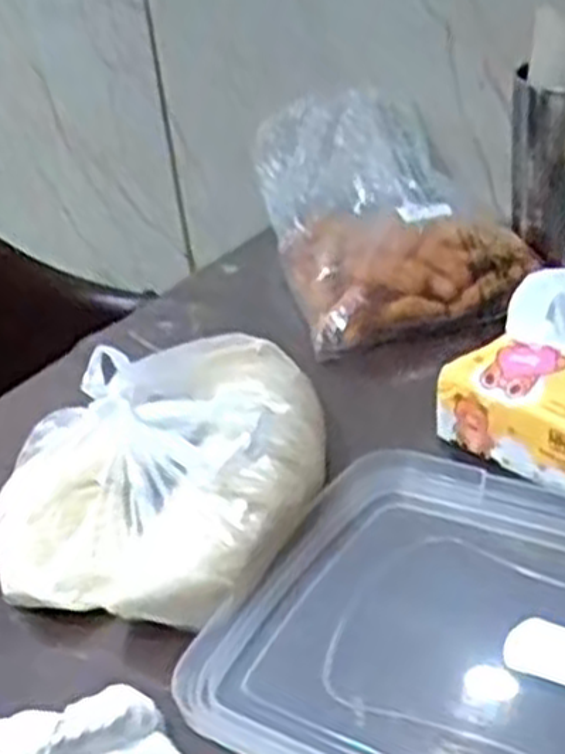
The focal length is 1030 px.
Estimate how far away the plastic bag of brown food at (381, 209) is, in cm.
83.4
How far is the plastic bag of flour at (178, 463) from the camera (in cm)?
58.2
